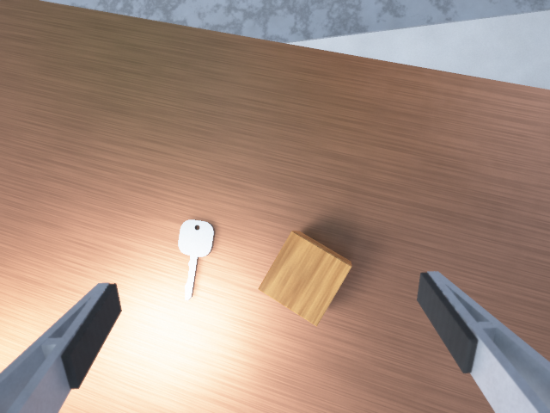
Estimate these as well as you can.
[INFO] closest to lens, the cube located at (305, 276) or the key located at (195, 247): The cube
[INFO] measured distance the spot at (498, 174) to the key located at (195, 247): 214 millimeters
[INFO] farther from lens, the spot at (375, 27) or the spot at (281, 289): The spot at (375, 27)
[INFO] the spot at (453, 161) depth value: 258 millimeters
[INFO] the spot at (322, 29) depth estimate: 1172 millimeters
[INFO] further back: the spot at (172, 190) or the spot at (498, 174): The spot at (172, 190)
[INFO] the spot at (242, 217) distance from viewpoint: 281 millimeters
